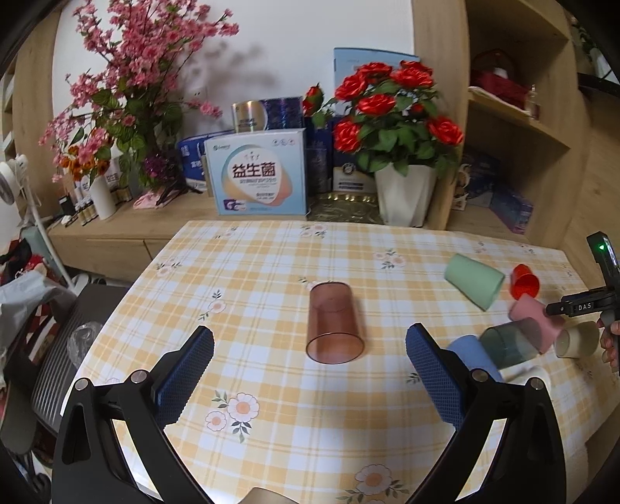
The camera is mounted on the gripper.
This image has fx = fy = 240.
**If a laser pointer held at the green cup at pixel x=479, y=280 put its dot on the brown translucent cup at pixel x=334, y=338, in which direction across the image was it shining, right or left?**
left

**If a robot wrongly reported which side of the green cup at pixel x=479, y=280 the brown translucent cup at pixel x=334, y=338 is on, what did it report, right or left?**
right

